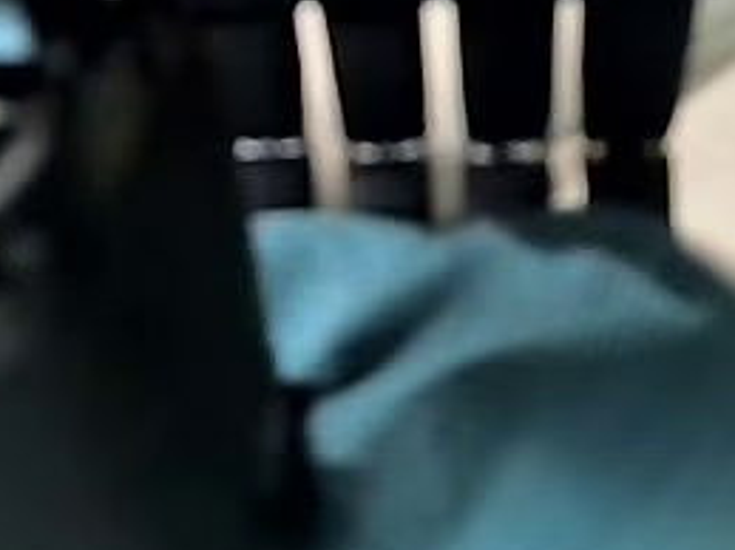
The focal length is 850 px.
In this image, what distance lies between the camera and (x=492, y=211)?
113 mm

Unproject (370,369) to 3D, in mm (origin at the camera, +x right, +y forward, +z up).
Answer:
(1, 101, -11)

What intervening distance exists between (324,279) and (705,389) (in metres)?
0.047

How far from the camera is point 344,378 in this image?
0.333 feet

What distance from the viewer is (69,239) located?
2.40 inches

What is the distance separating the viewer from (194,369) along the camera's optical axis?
0.076m

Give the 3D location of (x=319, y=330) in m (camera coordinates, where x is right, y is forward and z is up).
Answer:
(-0.006, 0.105, -0.006)

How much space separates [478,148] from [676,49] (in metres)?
0.030

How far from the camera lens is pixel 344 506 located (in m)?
0.098

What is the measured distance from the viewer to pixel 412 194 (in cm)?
11.7

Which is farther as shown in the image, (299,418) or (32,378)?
(299,418)

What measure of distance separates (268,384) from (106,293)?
29 mm

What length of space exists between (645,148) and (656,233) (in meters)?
0.013

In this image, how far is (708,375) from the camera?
94 mm

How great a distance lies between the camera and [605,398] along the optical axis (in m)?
0.095

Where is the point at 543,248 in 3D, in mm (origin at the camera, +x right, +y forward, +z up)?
(22, 107, 3)

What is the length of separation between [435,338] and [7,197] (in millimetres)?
54

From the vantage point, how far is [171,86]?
7.2 centimetres

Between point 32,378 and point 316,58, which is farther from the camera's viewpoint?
point 316,58

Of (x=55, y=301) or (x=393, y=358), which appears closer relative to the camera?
(x=55, y=301)
